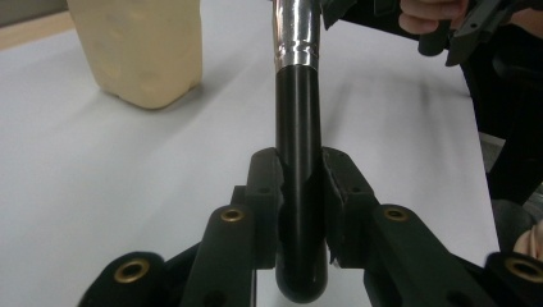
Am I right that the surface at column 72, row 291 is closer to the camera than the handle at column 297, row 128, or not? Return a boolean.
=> False
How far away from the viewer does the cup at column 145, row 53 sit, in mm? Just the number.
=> 215
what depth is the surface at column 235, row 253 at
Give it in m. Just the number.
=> 0.057
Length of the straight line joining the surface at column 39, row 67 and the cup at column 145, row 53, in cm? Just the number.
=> 15.5
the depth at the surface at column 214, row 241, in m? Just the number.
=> 0.061
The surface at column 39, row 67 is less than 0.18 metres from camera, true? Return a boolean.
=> False
